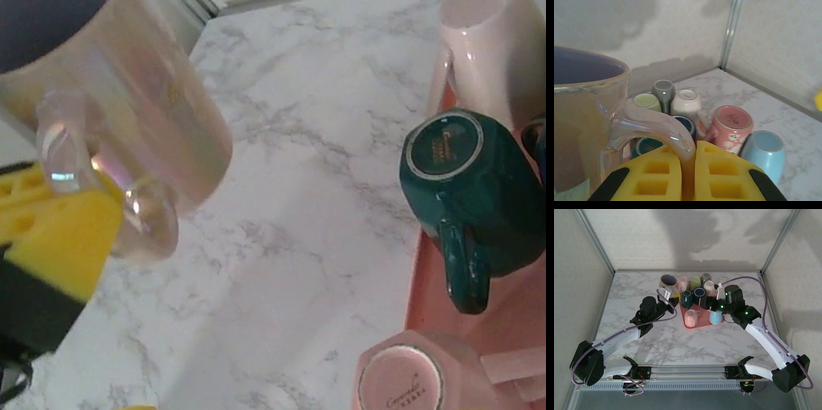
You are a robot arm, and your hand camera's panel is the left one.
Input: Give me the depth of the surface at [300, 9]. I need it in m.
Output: 0.681
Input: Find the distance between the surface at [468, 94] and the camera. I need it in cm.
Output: 37.7
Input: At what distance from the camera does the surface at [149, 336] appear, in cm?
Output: 55.1
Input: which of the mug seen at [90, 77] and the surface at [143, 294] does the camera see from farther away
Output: surface at [143, 294]
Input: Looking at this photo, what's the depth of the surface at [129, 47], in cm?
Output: 20.0
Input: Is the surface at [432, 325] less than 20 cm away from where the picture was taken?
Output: No
